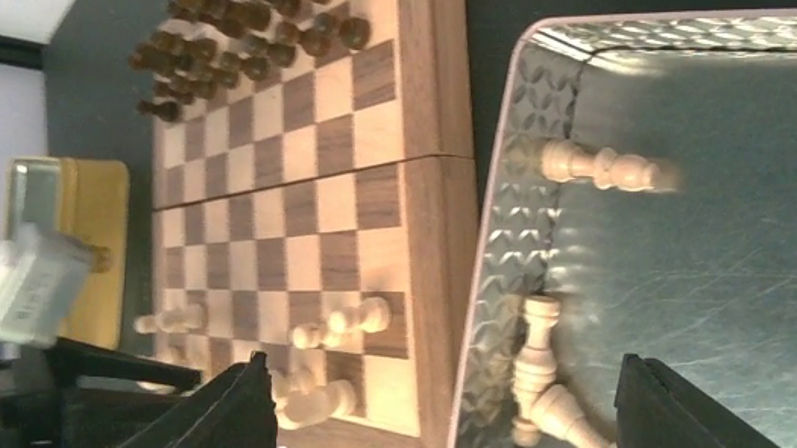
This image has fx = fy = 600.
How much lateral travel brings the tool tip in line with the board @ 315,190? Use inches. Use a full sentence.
The sideways correction needed to align the end effector with the board @ 315,190 is 2.6 inches left.
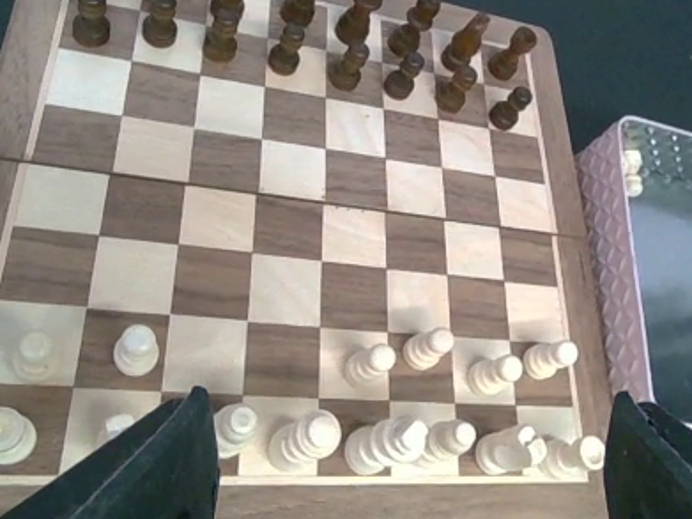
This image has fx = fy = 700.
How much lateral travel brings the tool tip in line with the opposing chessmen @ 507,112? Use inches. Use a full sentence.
The sideways correction needed to align the end effector with the opposing chessmen @ 507,112 is 1.9 inches right.
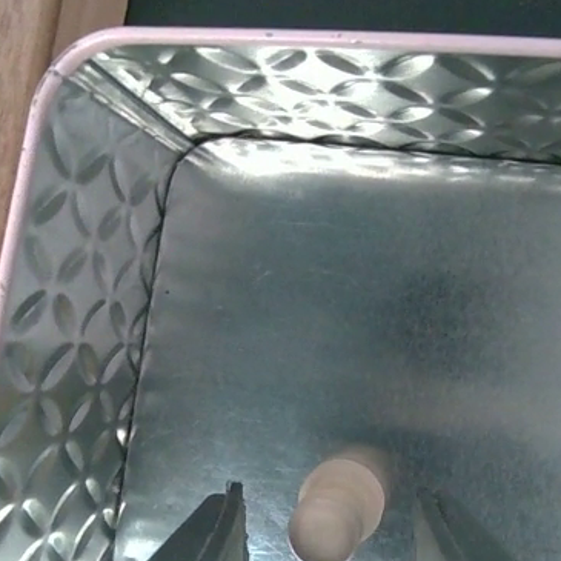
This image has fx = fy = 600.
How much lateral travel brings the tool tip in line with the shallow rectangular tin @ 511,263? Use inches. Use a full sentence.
The sideways correction needed to align the end effector with the shallow rectangular tin @ 511,263 is 1.4 inches right.
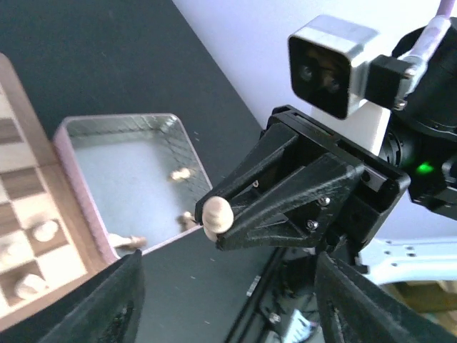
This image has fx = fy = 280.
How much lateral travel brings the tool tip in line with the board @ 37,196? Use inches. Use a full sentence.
The sideways correction needed to align the end effector with the board @ 37,196 is 7.7 inches left.
